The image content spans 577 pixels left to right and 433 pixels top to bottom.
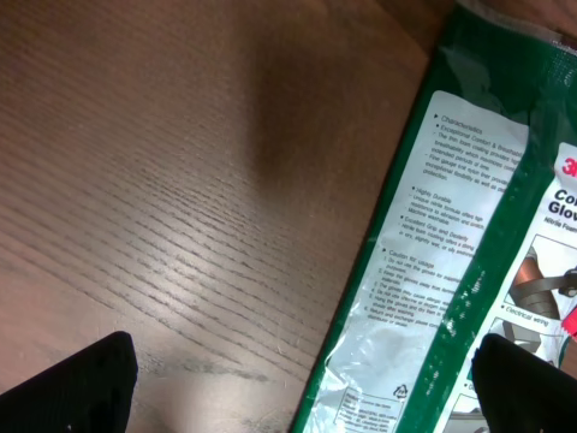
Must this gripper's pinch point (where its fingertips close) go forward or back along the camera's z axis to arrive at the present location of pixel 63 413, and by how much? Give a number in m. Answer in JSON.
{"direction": "back", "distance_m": 0.024}

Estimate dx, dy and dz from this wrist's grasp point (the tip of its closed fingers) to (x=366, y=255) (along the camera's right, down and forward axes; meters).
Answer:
(0.037, -0.014, 0.100)

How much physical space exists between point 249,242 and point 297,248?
0.082 feet

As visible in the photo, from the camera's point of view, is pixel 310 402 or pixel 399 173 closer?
pixel 399 173

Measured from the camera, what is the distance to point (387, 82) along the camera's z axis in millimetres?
187

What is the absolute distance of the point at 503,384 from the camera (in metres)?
0.079

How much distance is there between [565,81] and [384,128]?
0.297 ft

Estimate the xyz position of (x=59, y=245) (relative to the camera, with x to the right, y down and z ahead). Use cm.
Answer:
(-11.6, 1.5, 20.0)

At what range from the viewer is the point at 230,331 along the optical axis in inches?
8.35

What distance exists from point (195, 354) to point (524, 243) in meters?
0.182

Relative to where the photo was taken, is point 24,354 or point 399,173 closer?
point 399,173

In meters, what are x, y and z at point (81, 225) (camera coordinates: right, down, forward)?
(-0.104, 0.005, 0.199)

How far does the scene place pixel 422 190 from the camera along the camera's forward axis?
0.613 ft

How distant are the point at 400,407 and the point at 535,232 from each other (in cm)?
11.6

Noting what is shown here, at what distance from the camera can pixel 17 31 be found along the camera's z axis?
17.9 centimetres

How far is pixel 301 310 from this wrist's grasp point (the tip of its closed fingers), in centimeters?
11.6

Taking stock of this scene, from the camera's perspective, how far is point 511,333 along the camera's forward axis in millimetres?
200

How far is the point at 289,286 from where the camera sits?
0.207 metres

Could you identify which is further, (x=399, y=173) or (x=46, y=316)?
(x=46, y=316)

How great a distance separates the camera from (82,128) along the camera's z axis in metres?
0.189

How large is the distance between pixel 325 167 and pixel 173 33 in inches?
3.70

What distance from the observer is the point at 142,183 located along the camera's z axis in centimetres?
19.5

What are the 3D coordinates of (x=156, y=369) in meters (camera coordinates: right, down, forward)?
(-0.072, 0.084, 0.216)

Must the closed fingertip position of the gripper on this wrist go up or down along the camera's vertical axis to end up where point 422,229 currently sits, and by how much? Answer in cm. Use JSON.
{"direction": "up", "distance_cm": 2.8}

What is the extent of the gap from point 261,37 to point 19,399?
0.544 ft
